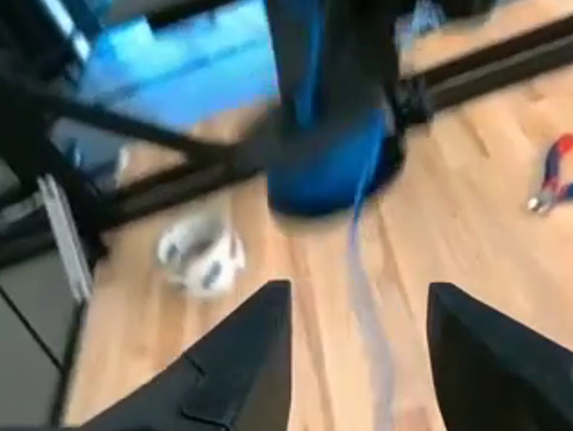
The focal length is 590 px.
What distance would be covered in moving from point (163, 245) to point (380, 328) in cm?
26.8

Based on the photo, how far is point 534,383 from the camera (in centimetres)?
6.7

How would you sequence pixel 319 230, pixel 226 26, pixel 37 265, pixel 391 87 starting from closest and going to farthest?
pixel 391 87 → pixel 319 230 → pixel 37 265 → pixel 226 26

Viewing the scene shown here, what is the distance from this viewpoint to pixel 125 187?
2.663 ft

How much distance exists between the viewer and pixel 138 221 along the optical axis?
78.2 centimetres

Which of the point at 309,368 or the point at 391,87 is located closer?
the point at 391,87

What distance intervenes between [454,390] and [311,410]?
0.429 metres

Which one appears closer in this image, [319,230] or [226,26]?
[319,230]

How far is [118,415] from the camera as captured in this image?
6.2cm

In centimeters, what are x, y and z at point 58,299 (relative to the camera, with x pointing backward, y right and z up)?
(-73.2, -28.1, -10.4)

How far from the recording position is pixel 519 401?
2.67 inches

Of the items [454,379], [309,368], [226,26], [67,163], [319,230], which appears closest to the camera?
[454,379]

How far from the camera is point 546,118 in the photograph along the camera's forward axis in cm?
63.2

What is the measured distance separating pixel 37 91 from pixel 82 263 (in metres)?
0.210

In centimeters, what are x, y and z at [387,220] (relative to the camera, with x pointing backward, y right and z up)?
(-61.5, 10.7, -0.5)

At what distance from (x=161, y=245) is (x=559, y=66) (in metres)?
0.513

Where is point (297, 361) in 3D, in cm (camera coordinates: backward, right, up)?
(-53.5, 1.0, -13.2)

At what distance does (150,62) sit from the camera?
3152 millimetres

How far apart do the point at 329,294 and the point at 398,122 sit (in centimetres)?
24.7

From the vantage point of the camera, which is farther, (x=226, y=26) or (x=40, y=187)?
(x=226, y=26)

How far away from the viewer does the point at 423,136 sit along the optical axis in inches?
27.12

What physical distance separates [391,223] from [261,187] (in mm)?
196

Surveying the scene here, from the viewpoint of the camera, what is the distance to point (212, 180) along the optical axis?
761mm
